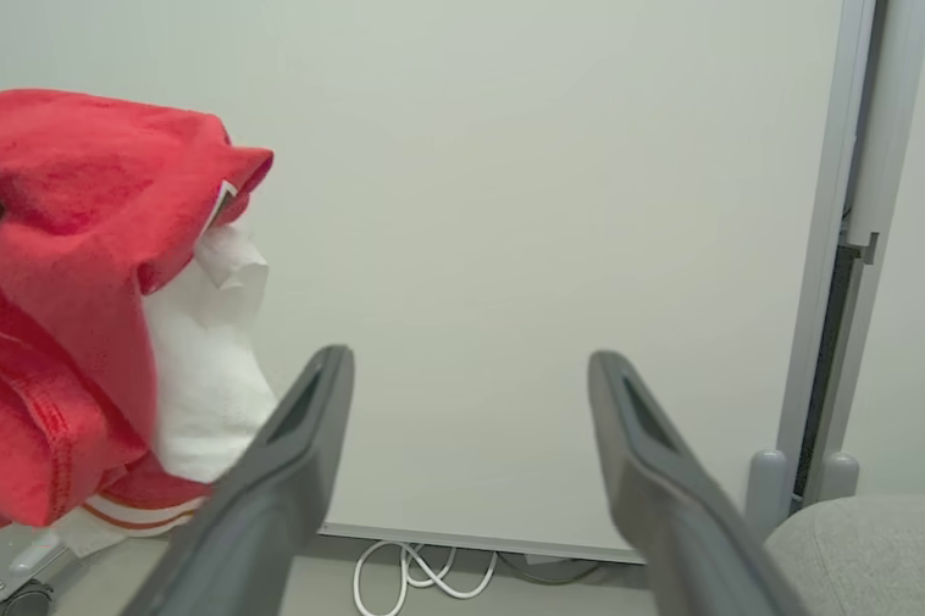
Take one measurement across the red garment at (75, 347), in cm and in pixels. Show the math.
Actual span ~ 15.2 cm
Opposite edges: (60, 91), (85, 499)
Span in the image = sqrt((85 - 60)**2 + (499 - 91)**2) = 409 px
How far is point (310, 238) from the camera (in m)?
0.716
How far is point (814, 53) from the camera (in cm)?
56.5
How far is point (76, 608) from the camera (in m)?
0.807
